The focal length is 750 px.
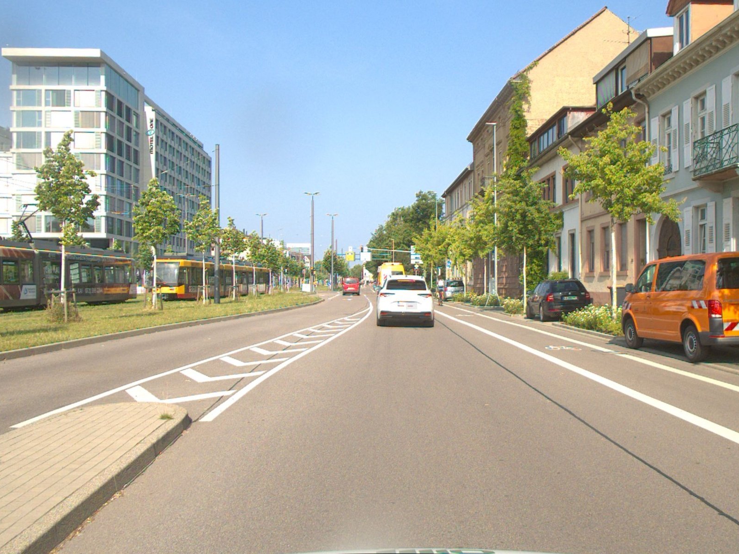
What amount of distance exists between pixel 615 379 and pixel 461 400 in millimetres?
3618

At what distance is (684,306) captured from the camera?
1413 centimetres

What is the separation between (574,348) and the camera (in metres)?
18.1

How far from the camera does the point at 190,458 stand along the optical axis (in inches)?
253

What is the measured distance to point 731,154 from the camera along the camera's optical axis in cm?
2218

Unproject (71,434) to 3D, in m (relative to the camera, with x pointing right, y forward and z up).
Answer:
(-2.70, 6.88, -1.36)

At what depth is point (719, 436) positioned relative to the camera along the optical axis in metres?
7.59

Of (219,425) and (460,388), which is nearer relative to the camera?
(219,425)

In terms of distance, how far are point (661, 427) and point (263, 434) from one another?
4277 millimetres

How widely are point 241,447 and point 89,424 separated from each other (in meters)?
1.58

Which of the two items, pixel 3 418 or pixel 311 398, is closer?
pixel 3 418

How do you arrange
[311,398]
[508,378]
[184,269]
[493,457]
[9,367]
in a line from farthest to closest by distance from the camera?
[184,269]
[9,367]
[508,378]
[311,398]
[493,457]

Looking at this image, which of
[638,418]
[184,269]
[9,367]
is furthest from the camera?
[184,269]

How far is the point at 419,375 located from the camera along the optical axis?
41.1ft

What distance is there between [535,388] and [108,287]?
4216cm

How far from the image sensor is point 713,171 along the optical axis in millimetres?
23326

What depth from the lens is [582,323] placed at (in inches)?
895

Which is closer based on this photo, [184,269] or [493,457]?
[493,457]

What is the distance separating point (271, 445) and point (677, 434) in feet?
13.7

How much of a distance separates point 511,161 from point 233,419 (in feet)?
152

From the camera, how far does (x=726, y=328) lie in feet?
42.4

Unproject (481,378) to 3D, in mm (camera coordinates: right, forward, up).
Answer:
(1846, 12184, -1581)

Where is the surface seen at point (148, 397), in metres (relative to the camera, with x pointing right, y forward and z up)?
(-2.85, 9.73, -1.48)
